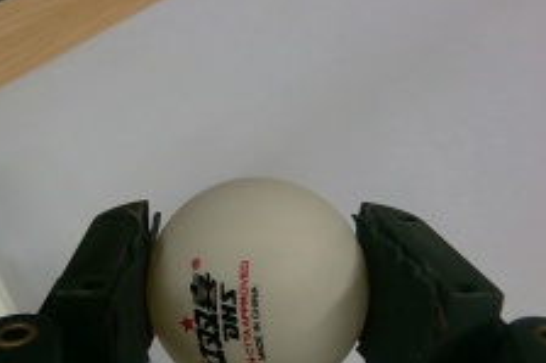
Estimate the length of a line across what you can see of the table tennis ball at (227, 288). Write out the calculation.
Real size ~ 3.8 cm
Endpoints: (147, 288), (366, 288)
Apparent size = 366 - 147 = 219 px
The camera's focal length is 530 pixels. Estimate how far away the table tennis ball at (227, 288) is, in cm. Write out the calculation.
Distance from the camera = focal length * real size / apparent size = 530 * 3.8 / 219 = 9.2 cm
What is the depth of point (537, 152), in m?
0.32
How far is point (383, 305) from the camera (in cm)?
8.9
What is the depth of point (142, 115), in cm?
33.7
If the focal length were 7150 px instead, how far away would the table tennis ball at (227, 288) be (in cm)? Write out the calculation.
Distance from the camera = focal length * real size / apparent size = 7150 * 3.8 / 219 = 124.1 cm
